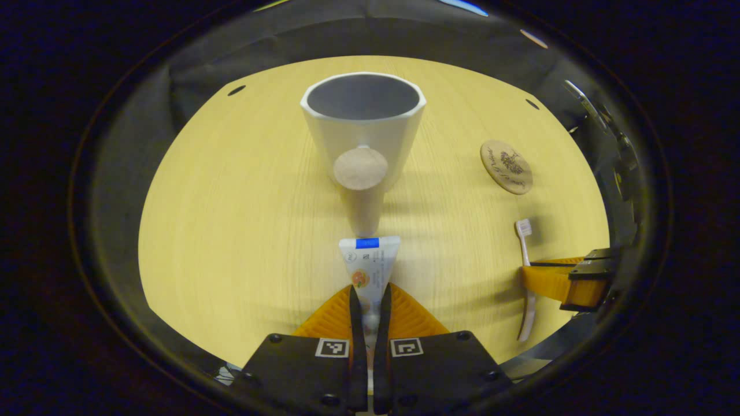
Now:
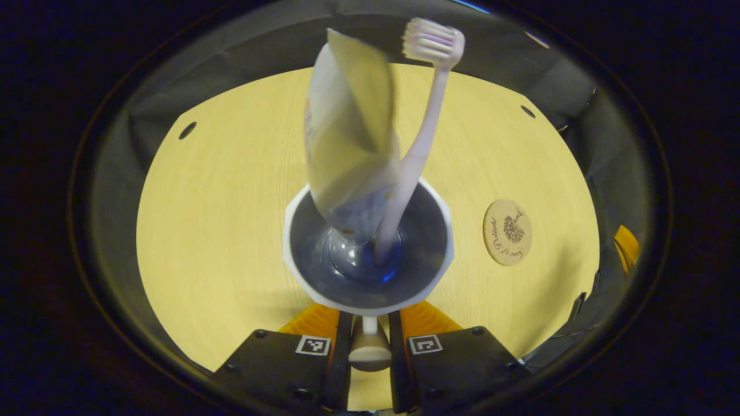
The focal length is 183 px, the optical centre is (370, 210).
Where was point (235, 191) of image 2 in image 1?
[279, 116]
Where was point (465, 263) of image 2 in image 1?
[466, 174]
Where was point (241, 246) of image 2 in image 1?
[274, 146]
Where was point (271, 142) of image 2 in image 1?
hidden
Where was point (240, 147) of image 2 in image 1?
[288, 95]
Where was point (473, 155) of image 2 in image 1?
[471, 111]
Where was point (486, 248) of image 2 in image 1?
[485, 169]
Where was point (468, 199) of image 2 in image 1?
[465, 133]
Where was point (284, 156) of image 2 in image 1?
hidden
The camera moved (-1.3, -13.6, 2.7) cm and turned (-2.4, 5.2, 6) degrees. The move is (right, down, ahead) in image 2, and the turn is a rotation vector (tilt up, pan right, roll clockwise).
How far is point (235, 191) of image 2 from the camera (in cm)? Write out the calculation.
Same point in image 1: (279, 116)
Lens distortion: too large to triangulate
Depth by eye ≈ 18.3 cm
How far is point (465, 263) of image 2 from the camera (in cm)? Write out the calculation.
Same point in image 1: (466, 174)
Lens distortion: too large to triangulate
Depth by eye ≈ 17.6 cm
